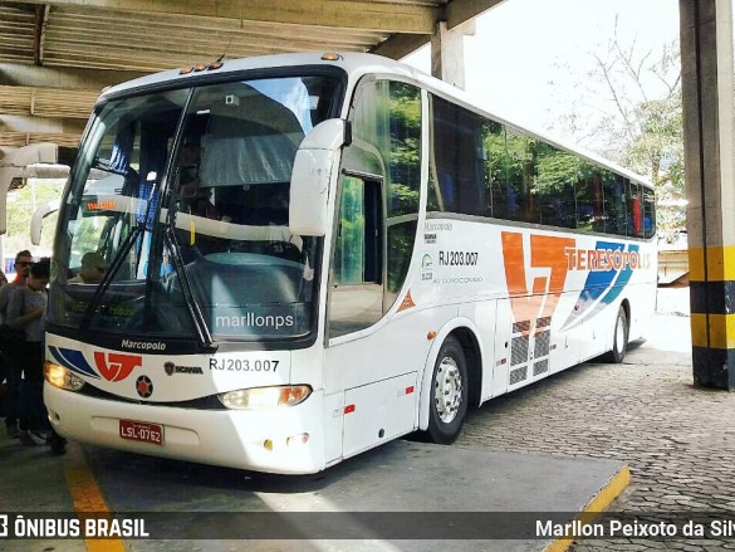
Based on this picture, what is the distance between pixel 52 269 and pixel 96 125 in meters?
1.19

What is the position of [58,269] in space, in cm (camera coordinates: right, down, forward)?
(-232, -5, 548)

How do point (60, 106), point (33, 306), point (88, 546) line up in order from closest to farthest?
1. point (88, 546)
2. point (33, 306)
3. point (60, 106)

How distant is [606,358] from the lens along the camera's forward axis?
1235cm

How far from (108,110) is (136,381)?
2213mm

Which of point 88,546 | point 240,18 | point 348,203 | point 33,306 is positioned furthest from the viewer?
point 240,18

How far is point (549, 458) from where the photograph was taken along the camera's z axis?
5.76 metres

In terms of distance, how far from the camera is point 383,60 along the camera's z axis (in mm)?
5708

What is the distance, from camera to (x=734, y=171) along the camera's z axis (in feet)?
31.0

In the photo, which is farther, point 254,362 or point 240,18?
point 240,18

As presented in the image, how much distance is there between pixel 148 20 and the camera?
13.5 metres

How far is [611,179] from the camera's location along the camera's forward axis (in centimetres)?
1166

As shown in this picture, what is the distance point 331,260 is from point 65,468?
2.85m

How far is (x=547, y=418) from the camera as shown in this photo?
8121mm

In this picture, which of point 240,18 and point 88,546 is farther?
point 240,18

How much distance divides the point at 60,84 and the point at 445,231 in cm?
1273

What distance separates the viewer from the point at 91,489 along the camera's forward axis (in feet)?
17.2

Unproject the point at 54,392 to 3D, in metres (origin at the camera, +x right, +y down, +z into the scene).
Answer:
(-2.30, 0.86, 5.37)

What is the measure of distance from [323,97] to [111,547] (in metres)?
3.16

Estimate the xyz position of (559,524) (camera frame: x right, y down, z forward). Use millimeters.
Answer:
(1161, 1502, 4437)

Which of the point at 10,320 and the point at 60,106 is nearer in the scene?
the point at 10,320

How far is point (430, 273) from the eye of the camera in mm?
6236

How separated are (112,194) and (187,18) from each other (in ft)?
30.7
